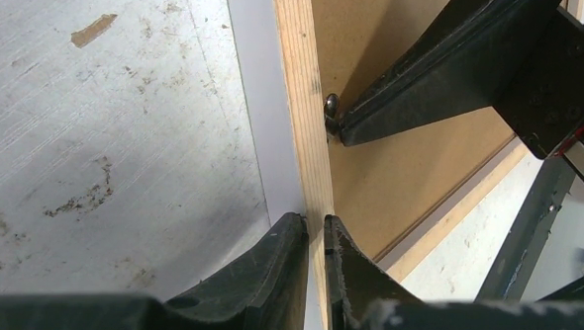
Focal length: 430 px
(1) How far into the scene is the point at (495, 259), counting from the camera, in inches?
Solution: 14.9
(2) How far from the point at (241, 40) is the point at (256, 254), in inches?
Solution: 2.7
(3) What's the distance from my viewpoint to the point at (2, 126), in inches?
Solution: 3.9
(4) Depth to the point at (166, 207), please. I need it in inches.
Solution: 5.2
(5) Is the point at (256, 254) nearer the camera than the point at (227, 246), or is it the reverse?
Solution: point at (256, 254)
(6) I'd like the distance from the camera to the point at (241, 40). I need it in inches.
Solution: 5.3
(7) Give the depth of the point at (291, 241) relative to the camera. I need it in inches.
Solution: 4.5
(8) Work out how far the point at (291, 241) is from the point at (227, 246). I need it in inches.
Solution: 1.7
